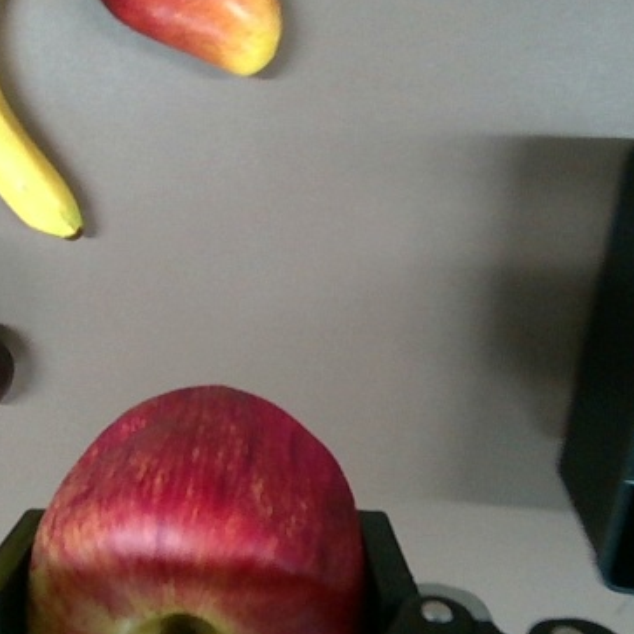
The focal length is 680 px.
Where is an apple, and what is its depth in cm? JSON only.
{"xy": [196, 577], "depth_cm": 11.6}
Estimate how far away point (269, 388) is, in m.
0.467
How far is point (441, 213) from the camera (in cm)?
42.1
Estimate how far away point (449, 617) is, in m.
0.110
